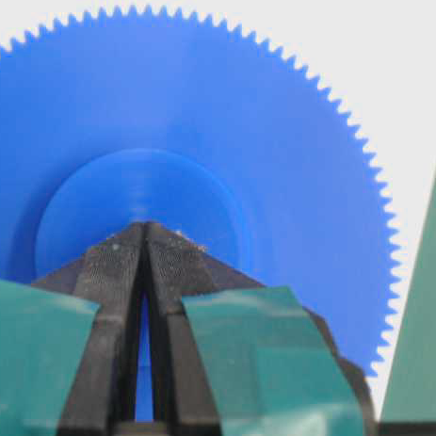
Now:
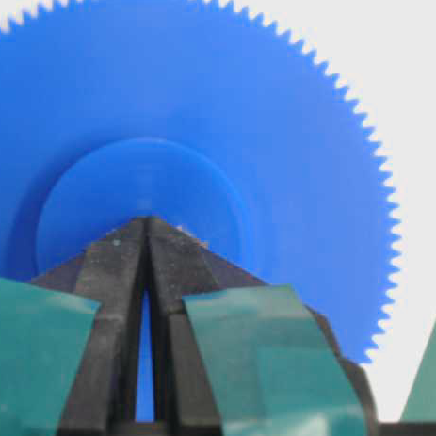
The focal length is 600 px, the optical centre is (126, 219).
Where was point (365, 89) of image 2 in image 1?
hidden
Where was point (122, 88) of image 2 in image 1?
out of view
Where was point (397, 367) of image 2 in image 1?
out of view
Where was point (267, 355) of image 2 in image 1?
on the gripper
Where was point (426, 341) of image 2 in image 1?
out of view
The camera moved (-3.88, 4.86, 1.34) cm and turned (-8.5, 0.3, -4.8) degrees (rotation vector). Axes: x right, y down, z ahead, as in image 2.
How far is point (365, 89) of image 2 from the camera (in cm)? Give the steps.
Same point in image 1: hidden, so can't triangulate
Estimated depth ~ 17.0 cm
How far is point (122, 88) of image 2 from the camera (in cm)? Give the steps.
Same point in image 1: out of view, so can't triangulate
Estimated depth ~ 16.4 cm
